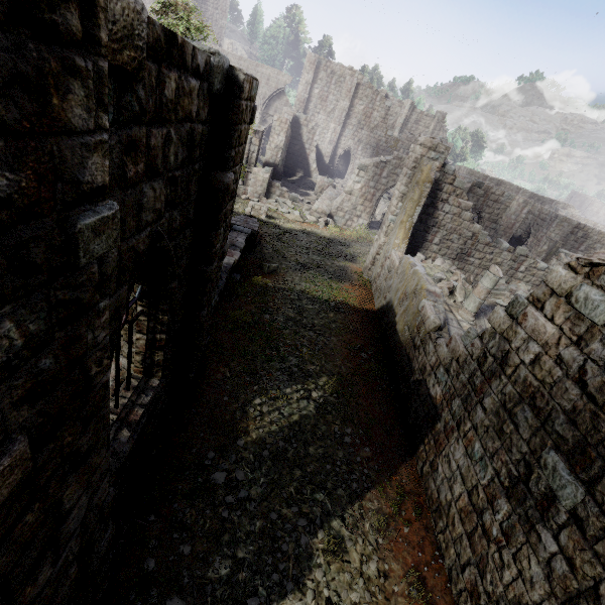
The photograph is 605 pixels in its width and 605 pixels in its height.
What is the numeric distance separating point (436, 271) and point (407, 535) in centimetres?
1136

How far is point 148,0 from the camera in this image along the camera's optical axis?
1543 inches

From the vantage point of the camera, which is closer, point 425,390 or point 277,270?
point 425,390

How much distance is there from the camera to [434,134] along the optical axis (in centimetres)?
4516

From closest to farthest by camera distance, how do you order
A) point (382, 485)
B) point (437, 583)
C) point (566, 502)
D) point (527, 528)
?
1. point (566, 502)
2. point (527, 528)
3. point (437, 583)
4. point (382, 485)

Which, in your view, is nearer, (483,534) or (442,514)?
(483,534)

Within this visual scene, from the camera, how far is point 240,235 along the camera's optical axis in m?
14.7

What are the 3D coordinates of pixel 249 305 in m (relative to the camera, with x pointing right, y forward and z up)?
(-1.93, 11.88, -0.07)

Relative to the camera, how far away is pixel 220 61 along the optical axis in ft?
12.7

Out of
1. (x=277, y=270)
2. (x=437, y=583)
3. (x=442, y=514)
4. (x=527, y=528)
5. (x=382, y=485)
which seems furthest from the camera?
(x=277, y=270)

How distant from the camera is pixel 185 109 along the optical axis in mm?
3426

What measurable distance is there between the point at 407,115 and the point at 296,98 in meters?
18.1

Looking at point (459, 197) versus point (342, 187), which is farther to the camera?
point (342, 187)

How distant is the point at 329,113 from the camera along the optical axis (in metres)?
38.9

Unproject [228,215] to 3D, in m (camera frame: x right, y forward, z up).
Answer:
(-1.40, 6.11, 1.67)

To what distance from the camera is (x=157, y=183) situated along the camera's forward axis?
3.24 meters

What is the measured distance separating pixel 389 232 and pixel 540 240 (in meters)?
17.1

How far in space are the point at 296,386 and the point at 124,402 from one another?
15.6ft

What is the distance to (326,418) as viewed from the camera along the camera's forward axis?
8316mm

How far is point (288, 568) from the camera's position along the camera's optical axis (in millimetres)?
5386

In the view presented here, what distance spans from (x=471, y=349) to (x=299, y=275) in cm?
949

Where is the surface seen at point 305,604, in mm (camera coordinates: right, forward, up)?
(43, 5038, -4590)

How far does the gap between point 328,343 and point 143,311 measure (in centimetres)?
725
